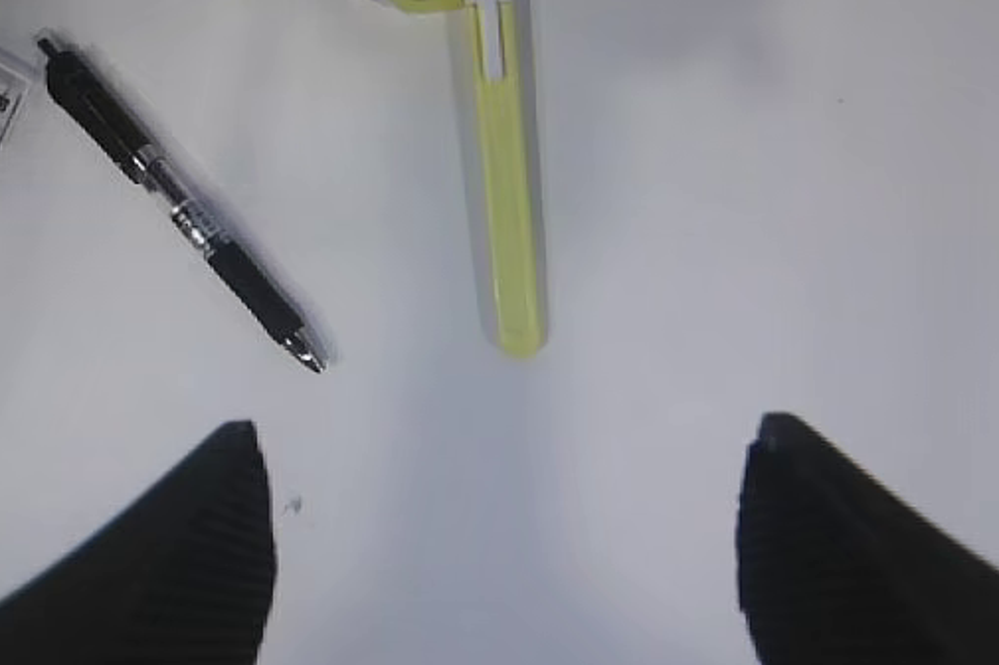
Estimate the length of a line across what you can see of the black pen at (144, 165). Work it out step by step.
Physical size ≈ 14.7 cm
Edge pixels: (39, 46), (322, 369)
Size in the image = √((322 - 39)² + (369 - 46)²) = 429 px
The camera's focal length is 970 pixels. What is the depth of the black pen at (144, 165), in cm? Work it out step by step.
Distance = focal length · physical size / size in the image = 970 · 14.7 / 429 = 33.2 cm
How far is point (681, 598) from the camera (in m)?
0.332
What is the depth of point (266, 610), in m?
0.117
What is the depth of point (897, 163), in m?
0.307
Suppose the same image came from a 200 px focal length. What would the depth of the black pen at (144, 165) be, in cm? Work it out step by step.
Distance = focal length · physical size / size in the image = 200 · 14.7 / 429 = 6.9 cm
